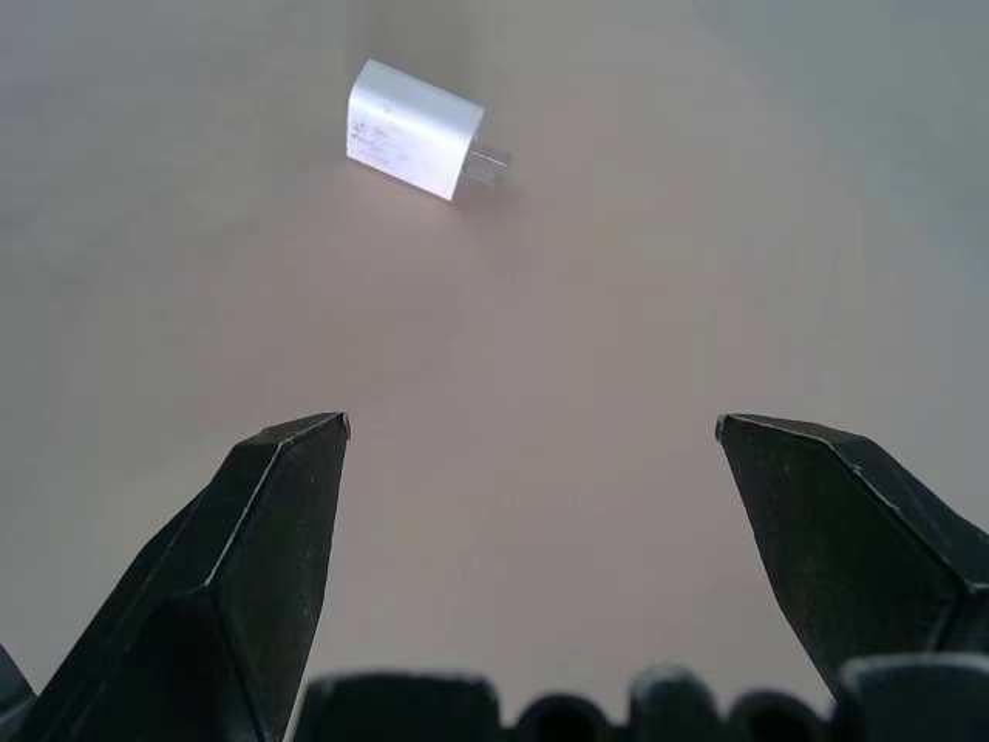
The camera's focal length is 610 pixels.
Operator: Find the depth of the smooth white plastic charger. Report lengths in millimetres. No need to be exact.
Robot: It's about 219 millimeters away.
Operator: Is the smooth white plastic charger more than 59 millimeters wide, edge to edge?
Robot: no
